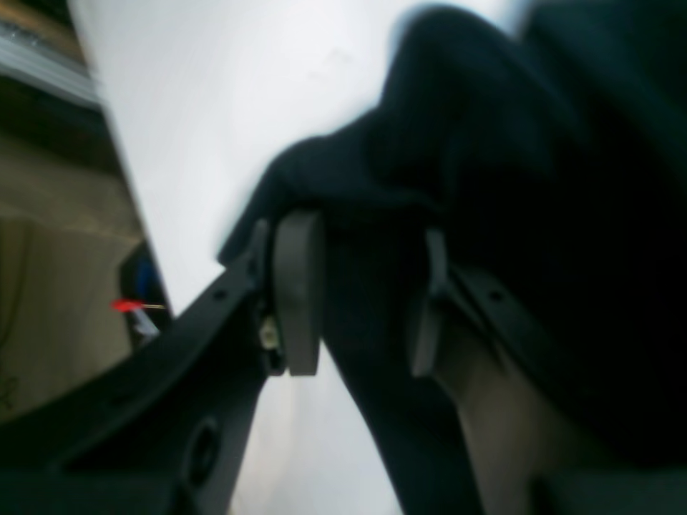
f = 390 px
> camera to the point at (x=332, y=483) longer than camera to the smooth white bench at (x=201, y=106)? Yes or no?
no
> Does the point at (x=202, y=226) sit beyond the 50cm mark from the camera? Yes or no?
no
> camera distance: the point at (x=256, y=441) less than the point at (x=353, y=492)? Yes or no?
no
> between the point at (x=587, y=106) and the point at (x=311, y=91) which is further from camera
point at (x=311, y=91)
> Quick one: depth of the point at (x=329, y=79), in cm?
22.2
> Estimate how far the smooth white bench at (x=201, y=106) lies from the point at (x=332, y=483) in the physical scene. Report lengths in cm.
25.6
